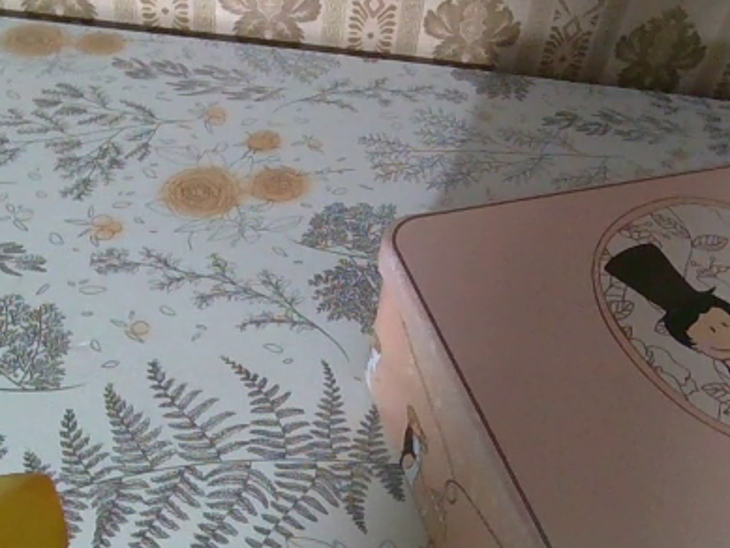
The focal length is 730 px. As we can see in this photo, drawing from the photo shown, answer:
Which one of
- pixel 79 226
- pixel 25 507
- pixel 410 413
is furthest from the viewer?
pixel 79 226

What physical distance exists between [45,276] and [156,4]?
9.51 inches

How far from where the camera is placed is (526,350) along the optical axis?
0.233 meters

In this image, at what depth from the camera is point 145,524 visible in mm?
272

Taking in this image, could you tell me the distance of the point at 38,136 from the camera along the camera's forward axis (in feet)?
1.346

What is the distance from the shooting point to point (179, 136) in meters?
0.424

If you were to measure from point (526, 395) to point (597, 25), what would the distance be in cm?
37.1

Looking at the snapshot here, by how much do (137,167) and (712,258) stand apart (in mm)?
291

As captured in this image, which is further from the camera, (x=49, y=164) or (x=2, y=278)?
(x=49, y=164)

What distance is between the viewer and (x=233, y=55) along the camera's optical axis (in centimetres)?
48.8

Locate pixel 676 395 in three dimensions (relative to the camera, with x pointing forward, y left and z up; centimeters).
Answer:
(22.7, -9.9, -3.8)

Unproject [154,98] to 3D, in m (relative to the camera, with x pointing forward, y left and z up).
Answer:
(0.446, 0.127, 0.107)

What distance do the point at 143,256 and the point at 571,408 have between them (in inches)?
8.82

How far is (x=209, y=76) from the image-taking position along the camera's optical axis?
46.8 centimetres

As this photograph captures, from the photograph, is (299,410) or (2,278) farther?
(2,278)

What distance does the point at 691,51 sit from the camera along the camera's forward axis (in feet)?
1.693

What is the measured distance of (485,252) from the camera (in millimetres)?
262

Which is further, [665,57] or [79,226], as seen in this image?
[665,57]

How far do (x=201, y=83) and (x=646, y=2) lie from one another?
1.013 ft

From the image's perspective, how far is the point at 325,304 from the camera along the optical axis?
13.79 inches

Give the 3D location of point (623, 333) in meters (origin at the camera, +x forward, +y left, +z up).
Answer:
(0.243, -0.088, -0.020)

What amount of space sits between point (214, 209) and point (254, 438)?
0.136 metres

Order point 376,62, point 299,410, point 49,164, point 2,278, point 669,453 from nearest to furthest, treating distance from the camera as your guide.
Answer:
point 669,453, point 299,410, point 2,278, point 49,164, point 376,62
